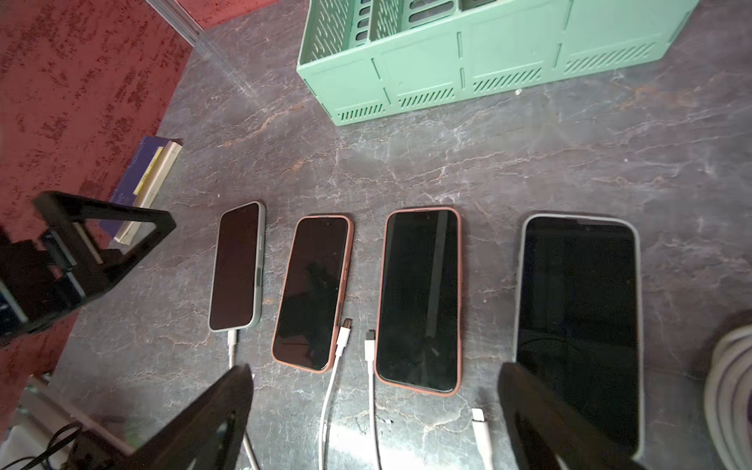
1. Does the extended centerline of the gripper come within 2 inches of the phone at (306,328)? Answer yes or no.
no
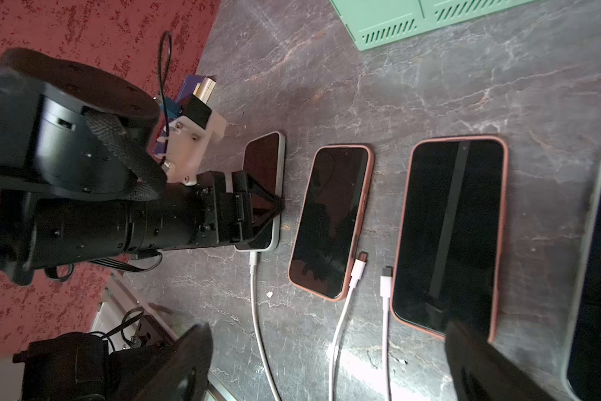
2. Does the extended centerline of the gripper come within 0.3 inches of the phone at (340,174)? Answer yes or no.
no
